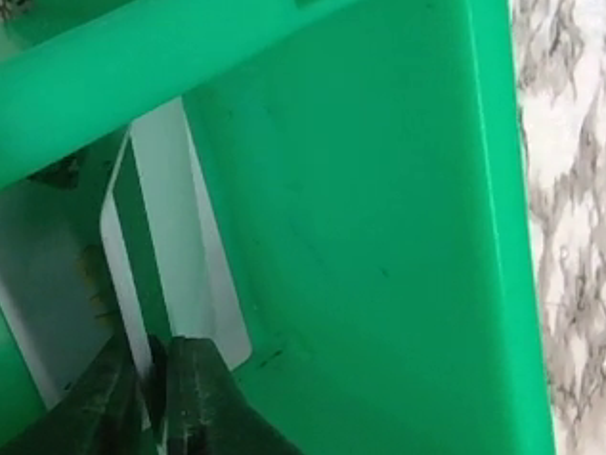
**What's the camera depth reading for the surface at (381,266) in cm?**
16.2 cm.

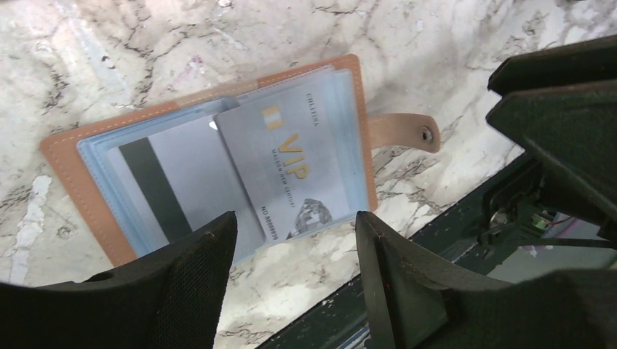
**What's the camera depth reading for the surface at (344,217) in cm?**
20.2 cm.

